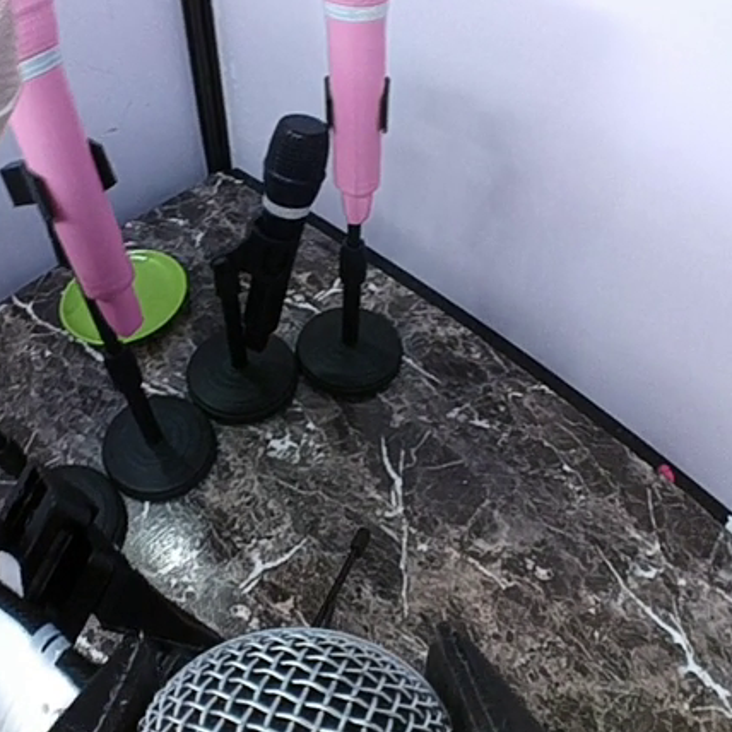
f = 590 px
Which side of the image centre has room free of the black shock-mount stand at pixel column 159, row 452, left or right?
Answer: Right
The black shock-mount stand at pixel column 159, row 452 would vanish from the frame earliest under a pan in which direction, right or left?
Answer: Right
